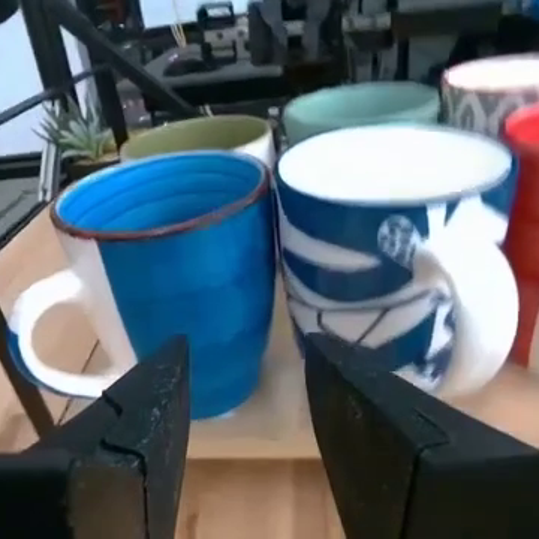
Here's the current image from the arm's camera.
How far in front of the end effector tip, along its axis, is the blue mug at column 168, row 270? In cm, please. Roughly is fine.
Approximately 6cm.
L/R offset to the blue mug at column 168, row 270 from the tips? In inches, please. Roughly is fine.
It's 1in to the left.
